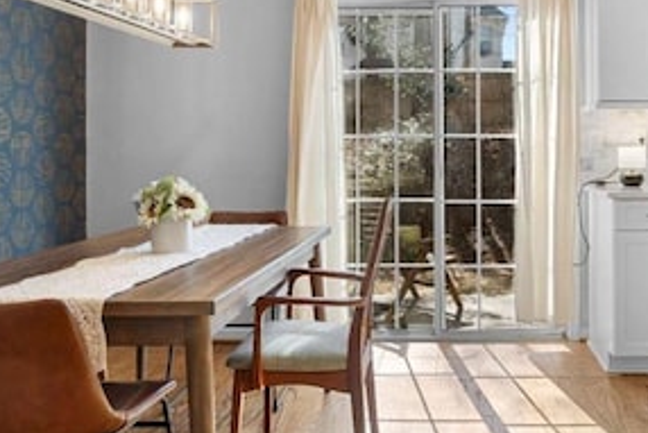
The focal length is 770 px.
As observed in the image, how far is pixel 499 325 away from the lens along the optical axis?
4.54 m

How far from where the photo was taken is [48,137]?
14.6ft

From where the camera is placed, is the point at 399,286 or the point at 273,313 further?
the point at 399,286

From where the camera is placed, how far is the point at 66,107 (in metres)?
4.62

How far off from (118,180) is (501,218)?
7.49ft

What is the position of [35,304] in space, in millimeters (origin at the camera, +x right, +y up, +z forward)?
(-595, -179, 1790)

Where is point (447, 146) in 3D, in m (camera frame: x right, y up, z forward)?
(0.74, 0.42, 4.49)

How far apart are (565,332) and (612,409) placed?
3.75 feet

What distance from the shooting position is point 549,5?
415 cm

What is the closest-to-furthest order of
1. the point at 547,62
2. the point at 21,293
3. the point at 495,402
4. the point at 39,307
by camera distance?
the point at 39,307
the point at 21,293
the point at 495,402
the point at 547,62

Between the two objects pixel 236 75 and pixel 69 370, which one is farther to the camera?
pixel 236 75

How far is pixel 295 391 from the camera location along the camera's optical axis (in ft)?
12.4

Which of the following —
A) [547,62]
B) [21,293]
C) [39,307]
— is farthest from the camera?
[547,62]

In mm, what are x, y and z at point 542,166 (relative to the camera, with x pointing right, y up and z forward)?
(1248, 281, 4242)

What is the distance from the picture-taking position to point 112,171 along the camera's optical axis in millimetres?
4850

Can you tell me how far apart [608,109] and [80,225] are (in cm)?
315

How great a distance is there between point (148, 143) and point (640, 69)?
113 inches

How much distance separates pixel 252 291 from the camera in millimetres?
2416

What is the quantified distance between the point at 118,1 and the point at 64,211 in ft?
7.33

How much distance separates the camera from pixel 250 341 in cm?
266

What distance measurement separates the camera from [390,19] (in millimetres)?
4497

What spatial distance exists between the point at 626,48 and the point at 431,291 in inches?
71.4

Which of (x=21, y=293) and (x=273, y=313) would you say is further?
(x=273, y=313)
